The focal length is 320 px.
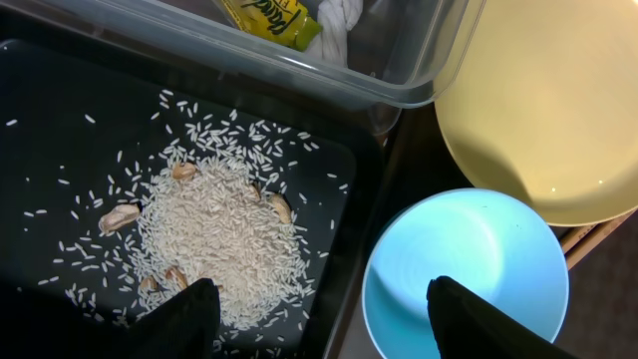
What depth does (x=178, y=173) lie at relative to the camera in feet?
0.710

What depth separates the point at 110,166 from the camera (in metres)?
0.215

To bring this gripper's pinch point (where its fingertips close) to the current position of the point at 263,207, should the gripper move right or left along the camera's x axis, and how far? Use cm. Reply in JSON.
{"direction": "left", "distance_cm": 3.8}

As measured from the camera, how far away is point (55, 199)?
0.704 ft

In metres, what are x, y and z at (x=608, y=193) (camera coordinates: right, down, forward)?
(0.206, 0.010, 0.229)

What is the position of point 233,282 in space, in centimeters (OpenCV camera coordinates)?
(-6.0, 7.0, 22.0)

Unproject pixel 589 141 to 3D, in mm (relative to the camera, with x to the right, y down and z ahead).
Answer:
(193, -28, 230)

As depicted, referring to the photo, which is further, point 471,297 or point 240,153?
point 240,153

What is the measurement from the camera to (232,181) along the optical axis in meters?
0.218

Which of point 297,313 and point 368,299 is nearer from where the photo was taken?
point 368,299

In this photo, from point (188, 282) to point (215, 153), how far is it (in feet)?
0.296

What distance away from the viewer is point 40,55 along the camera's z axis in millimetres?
209

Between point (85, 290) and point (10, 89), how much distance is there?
0.465 ft

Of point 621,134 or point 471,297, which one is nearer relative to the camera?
point 471,297

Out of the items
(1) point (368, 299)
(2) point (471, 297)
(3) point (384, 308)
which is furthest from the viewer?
(3) point (384, 308)

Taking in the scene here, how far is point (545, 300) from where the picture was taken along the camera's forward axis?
0.642 feet

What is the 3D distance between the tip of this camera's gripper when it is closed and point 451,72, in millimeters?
95

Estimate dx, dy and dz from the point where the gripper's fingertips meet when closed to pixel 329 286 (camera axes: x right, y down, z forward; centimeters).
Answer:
(0.6, 4.1, 13.2)

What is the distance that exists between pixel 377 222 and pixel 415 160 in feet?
0.168

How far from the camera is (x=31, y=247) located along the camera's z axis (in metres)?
0.216

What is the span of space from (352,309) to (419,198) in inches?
3.60

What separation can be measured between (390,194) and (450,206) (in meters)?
0.042

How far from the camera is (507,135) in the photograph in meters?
0.227

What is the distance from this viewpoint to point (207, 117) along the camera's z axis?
21.7 centimetres

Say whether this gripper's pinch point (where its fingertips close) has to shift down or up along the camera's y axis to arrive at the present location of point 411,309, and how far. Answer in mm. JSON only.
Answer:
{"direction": "down", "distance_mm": 58}

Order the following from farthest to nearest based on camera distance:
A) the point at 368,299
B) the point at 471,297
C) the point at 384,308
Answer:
the point at 384,308, the point at 368,299, the point at 471,297

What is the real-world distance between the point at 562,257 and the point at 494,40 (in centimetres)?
14.8
